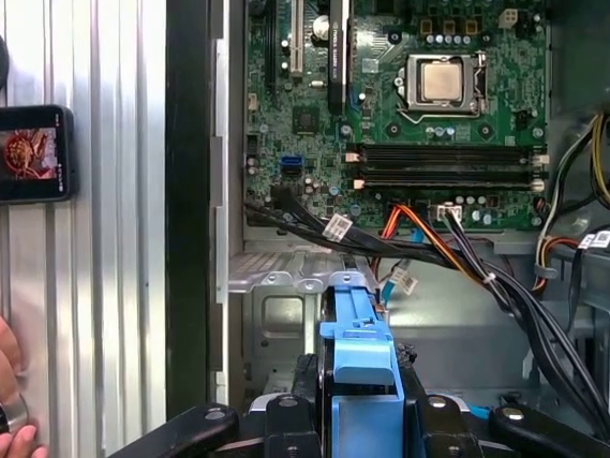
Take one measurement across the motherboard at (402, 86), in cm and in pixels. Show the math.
Real size ≈ 24.4 cm
Endpoints: (248, 86), (546, 86)
Apparent size = 546 − 248 = 298 px
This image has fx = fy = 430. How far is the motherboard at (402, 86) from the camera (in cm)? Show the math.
Distance from the camera = focal length × real size ÷ apparent size = 430 × 24.4 ÷ 298 = 35.2 cm
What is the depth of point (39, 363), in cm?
36.2
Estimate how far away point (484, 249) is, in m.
0.357
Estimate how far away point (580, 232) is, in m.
0.354
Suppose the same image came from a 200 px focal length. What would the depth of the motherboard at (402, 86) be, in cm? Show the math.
Distance from the camera = focal length × real size ÷ apparent size = 200 × 24.4 ÷ 298 = 16.4 cm
